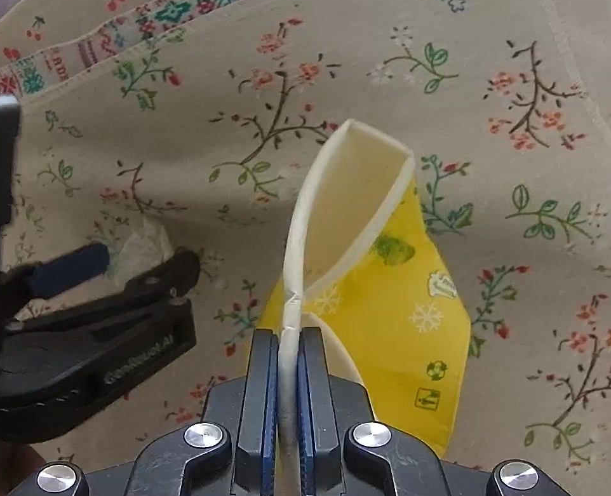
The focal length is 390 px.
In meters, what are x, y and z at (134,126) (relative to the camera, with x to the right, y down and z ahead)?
(-0.081, -0.057, 0.193)

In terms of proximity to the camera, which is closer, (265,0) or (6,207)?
(6,207)

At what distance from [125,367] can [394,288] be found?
93mm

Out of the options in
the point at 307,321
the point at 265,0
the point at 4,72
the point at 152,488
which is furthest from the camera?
the point at 4,72

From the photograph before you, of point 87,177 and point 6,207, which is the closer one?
point 6,207

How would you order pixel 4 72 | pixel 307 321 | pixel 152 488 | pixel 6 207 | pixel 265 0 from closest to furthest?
1. pixel 152 488
2. pixel 6 207
3. pixel 307 321
4. pixel 265 0
5. pixel 4 72

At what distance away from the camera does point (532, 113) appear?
0.558 feet

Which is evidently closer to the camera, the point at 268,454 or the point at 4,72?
the point at 268,454

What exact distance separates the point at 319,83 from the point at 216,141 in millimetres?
55

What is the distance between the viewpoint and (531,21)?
168 millimetres

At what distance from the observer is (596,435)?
16.6 cm

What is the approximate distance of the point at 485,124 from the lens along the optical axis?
17.5 cm

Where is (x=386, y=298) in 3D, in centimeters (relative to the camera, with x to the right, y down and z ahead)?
(2.7, 1.7, 14.8)

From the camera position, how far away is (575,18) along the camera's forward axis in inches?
6.45

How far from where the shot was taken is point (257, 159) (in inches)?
7.73

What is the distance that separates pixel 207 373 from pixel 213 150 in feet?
0.378

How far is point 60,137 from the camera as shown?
205mm

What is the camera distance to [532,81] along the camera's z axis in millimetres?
172

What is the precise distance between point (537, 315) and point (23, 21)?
11.67 inches

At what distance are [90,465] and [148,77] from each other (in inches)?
8.37

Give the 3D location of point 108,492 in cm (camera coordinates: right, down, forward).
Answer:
(-3.5, 4.5, 6.6)

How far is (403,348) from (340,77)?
0.371 feet

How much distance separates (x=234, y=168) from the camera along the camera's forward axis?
0.647 ft
